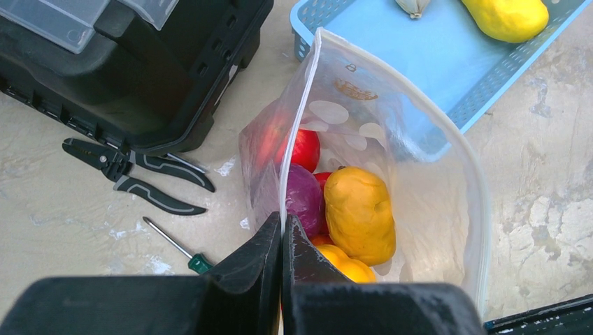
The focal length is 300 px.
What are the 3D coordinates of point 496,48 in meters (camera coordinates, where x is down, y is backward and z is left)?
(-0.162, -0.402, -0.264)

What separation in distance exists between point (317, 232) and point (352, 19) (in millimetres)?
285

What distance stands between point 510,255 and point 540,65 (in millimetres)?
264

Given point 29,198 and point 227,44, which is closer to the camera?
point 227,44

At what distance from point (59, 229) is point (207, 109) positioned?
0.234 m

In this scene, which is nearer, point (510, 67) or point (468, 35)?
point (510, 67)

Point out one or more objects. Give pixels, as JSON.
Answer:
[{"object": "clear crinkly zip-top bag", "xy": [427, 196]}, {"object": "zipper strip", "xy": [298, 118]}]

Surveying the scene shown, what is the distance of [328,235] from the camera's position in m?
0.267

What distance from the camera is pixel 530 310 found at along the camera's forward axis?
1.222 feet

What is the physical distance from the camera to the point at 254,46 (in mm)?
355

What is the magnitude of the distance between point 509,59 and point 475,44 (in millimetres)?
52

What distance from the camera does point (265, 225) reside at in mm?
121

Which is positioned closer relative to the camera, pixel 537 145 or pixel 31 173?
pixel 31 173

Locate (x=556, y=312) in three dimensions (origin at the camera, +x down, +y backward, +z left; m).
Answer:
(0.180, -0.373, -0.320)

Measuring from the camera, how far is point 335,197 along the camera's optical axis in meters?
0.242

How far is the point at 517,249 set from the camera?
0.380 meters

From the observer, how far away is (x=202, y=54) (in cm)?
23.7

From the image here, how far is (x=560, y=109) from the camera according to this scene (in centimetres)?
40.8
